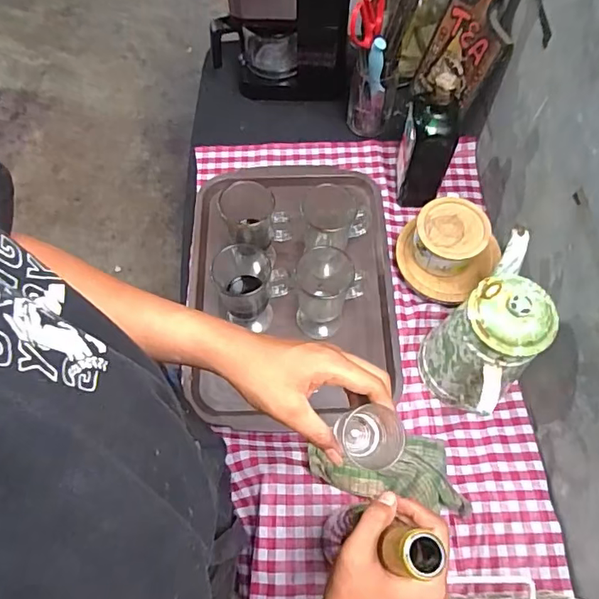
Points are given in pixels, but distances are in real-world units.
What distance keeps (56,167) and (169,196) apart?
1.285 feet

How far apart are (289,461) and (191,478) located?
0.278 metres

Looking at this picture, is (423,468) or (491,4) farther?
(491,4)

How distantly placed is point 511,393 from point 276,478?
35.2 cm

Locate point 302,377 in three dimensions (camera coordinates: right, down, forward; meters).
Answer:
(0.002, 0.060, 0.380)

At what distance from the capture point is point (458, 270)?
0.751m

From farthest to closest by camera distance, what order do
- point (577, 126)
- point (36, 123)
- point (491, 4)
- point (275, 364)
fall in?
point (36, 123) > point (491, 4) > point (577, 126) > point (275, 364)

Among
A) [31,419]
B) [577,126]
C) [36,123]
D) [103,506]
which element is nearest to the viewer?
[31,419]

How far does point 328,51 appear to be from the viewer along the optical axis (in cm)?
96.6

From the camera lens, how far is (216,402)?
70.2cm

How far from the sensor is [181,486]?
1.198 feet

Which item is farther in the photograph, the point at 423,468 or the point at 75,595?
the point at 423,468

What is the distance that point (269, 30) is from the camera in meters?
0.816

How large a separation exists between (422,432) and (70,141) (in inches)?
67.77

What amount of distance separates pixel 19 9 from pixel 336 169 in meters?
1.971

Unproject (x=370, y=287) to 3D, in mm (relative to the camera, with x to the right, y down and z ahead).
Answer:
(111, -18, 777)

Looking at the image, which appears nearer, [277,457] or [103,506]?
[103,506]

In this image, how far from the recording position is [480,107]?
2.715 feet

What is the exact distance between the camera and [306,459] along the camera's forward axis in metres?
0.650

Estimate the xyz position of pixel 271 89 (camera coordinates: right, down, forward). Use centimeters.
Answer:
(-5.2, -38.8, 91.8)

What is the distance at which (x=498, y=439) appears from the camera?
67.0 cm

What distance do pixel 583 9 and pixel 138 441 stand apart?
64.6cm

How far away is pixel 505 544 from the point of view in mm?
596
